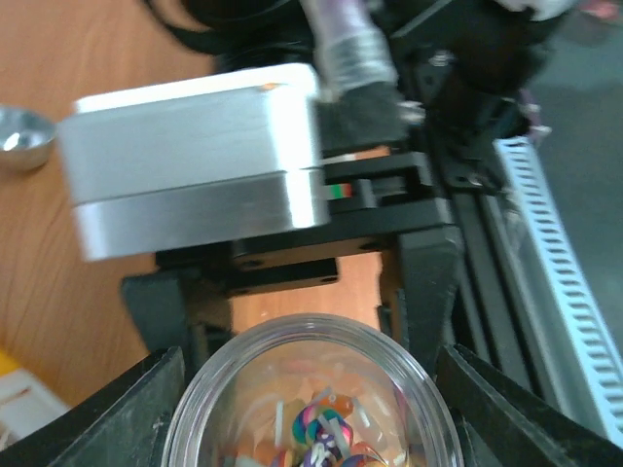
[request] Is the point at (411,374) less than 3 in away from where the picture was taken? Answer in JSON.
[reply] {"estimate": false}
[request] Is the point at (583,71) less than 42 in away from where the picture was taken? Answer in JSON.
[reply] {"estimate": true}
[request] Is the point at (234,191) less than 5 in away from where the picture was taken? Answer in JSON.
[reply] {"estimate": true}
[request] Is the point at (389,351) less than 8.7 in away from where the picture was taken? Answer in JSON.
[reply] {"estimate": true}
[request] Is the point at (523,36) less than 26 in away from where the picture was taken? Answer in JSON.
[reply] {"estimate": true}
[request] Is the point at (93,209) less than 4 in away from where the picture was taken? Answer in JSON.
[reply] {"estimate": true}
